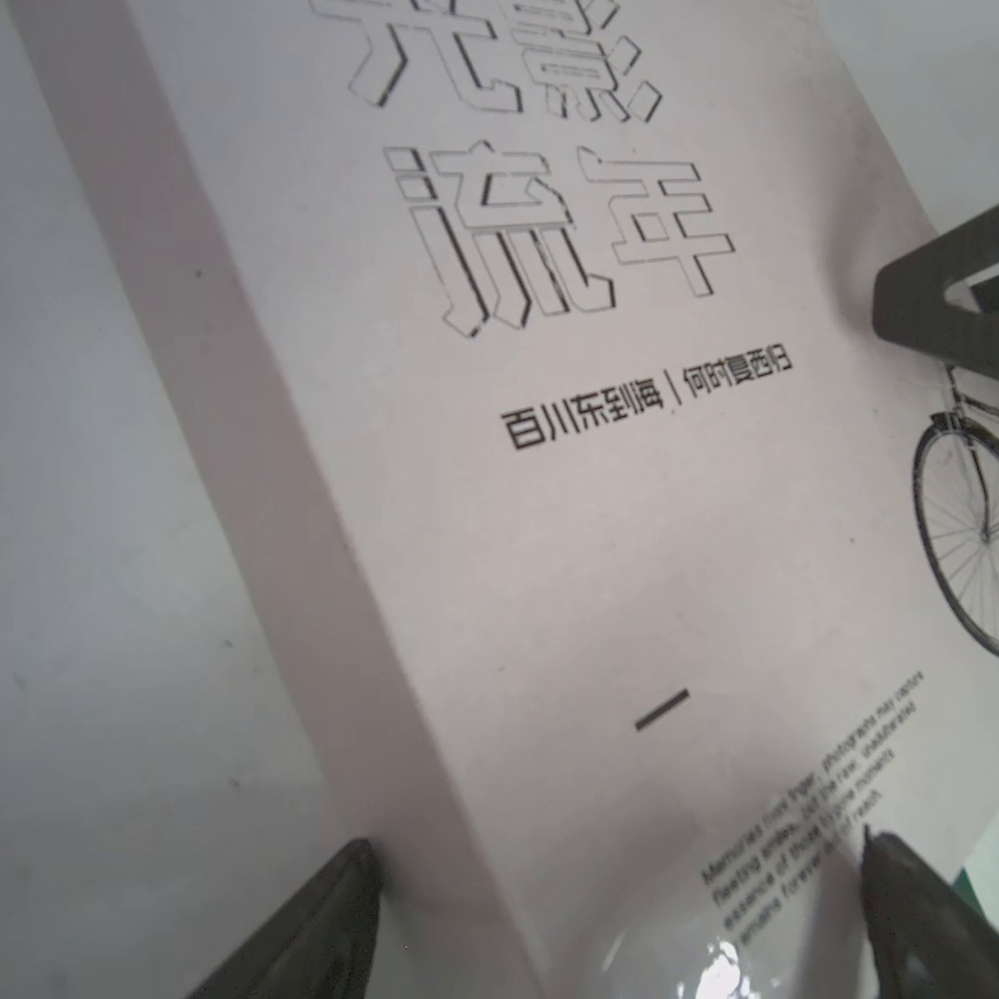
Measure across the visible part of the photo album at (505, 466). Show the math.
Actual size ≈ 15.4 cm
Opposite edges: (244, 578), (870, 312)
Size in pixels = sqrt((870 - 244)^2 + (578 - 312)^2) = 680 px
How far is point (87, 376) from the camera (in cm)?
10.6
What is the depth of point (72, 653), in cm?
9.7
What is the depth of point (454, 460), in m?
0.088
